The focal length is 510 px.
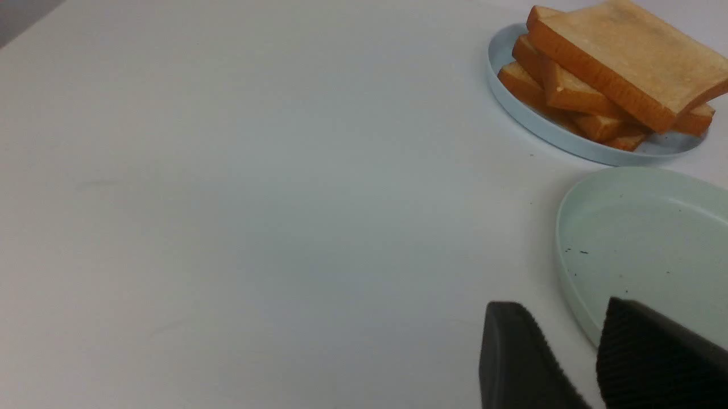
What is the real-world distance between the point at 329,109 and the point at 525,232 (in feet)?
0.505

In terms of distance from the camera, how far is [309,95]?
359 millimetres

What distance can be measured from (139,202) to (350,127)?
0.142 meters

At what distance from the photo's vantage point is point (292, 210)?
284 millimetres

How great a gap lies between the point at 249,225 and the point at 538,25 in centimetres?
25.1

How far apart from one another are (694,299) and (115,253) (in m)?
0.310

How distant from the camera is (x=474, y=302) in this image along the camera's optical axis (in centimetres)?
26.6

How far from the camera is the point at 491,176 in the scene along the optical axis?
33.8 cm

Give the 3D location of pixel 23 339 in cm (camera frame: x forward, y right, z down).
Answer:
(20.8, -13.9, 5.2)

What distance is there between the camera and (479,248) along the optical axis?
0.957ft

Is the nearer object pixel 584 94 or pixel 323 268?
pixel 323 268

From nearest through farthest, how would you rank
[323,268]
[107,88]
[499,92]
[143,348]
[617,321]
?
[617,321]
[143,348]
[323,268]
[107,88]
[499,92]

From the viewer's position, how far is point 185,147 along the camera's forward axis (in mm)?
301

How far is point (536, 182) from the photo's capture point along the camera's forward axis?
34.4cm

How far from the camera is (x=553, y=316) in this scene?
27.0 centimetres

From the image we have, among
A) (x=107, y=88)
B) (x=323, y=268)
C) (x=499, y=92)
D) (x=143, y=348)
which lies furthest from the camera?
(x=499, y=92)

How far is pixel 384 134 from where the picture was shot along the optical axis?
34.6cm

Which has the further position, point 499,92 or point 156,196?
point 499,92

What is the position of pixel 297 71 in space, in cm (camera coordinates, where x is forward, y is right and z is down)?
(37.7, -5.1, -10.3)

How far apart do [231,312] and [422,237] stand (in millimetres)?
112

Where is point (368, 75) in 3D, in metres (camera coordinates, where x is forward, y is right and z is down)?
(0.392, 0.002, -0.103)

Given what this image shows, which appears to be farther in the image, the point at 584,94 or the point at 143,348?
the point at 584,94

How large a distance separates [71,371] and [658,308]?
28.8 cm
